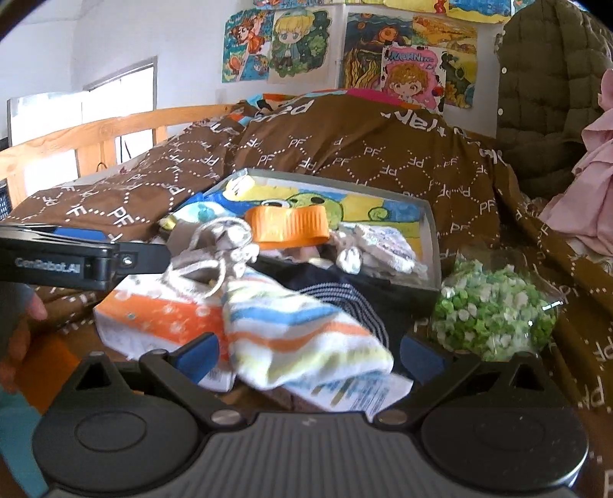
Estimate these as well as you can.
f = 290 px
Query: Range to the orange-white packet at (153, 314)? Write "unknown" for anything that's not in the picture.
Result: about 0.203 meters
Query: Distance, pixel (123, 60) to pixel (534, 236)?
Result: about 2.192 meters
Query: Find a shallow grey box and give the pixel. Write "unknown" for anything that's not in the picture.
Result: (431, 225)
